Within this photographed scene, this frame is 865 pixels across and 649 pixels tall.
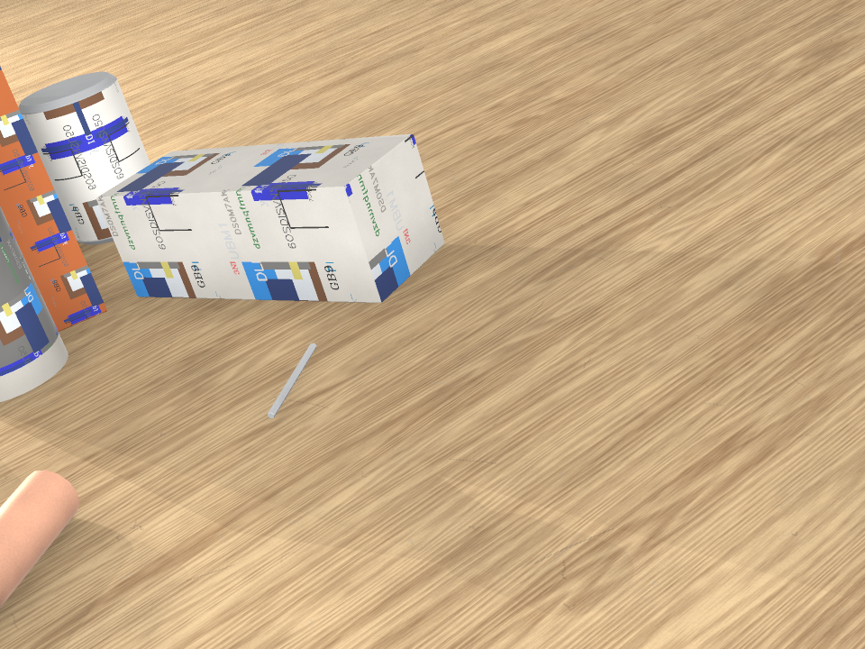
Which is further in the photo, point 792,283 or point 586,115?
point 586,115

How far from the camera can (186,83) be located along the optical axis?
50.94 inches

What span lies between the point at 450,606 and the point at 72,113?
546 mm

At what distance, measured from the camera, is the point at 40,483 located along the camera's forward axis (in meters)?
0.52

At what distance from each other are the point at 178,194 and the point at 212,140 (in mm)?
378

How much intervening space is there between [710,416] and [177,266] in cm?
37.3

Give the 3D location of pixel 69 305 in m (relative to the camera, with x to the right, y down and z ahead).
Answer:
(-0.227, -0.012, 0.739)

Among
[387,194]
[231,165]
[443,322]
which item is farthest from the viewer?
[231,165]

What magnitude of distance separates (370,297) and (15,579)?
24.6cm

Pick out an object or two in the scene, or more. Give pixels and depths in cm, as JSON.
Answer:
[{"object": "can", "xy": [85, 146], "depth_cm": 83.7}]

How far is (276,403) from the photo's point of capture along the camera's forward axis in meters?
0.57

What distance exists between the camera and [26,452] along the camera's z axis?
60.5 cm

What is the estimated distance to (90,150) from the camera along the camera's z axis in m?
0.84

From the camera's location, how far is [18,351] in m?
0.66

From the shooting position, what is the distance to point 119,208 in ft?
2.37

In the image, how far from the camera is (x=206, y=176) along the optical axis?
704 mm

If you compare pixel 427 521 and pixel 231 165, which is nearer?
pixel 427 521

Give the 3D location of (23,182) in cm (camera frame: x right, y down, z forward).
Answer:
(-24.4, -8.5, 70.4)
